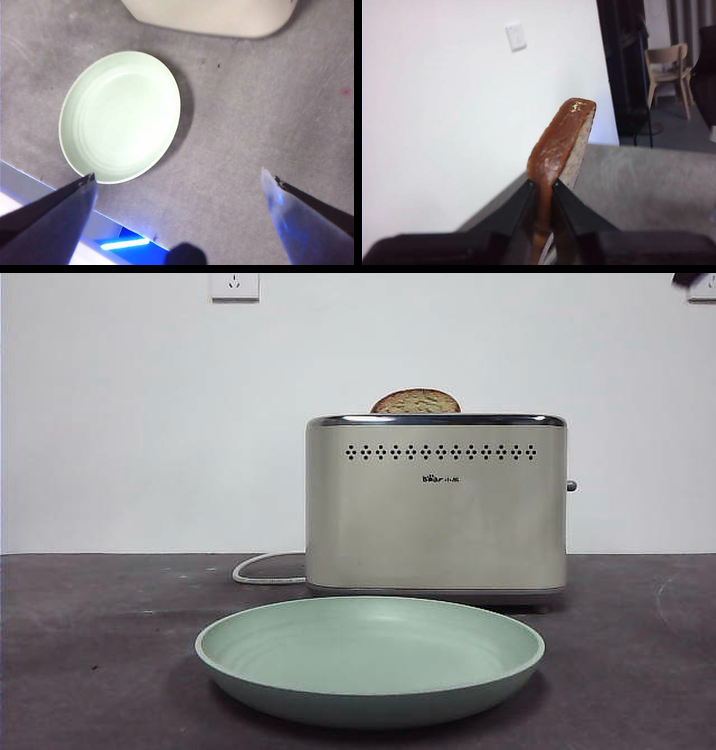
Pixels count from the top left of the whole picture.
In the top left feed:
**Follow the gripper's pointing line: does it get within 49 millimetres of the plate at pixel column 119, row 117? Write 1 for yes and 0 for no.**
0

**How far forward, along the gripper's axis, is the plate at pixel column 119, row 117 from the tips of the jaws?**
24.2 centimetres

